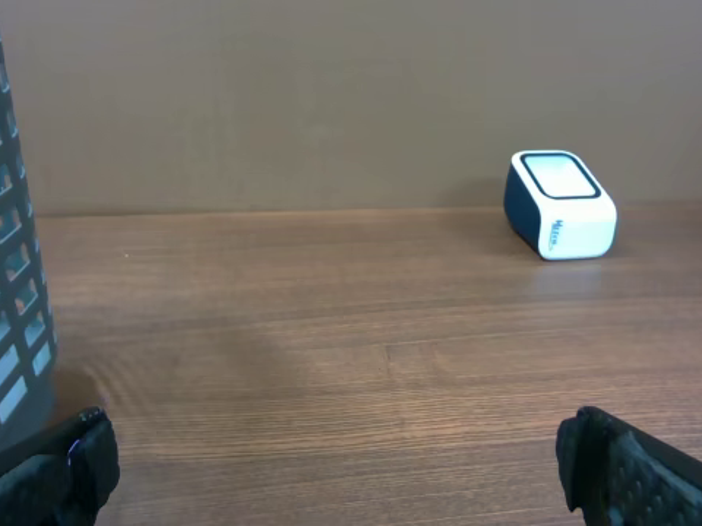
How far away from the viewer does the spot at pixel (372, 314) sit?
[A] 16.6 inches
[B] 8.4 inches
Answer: A
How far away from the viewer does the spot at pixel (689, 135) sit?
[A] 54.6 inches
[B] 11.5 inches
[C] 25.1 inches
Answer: C
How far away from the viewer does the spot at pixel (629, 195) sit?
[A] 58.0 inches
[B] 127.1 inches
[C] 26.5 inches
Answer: C
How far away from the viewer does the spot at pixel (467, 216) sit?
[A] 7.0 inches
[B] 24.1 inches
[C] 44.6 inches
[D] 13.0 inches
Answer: B
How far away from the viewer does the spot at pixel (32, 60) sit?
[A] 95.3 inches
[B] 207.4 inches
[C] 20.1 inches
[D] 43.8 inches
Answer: C
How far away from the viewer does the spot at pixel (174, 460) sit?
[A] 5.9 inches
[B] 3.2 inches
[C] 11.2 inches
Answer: C
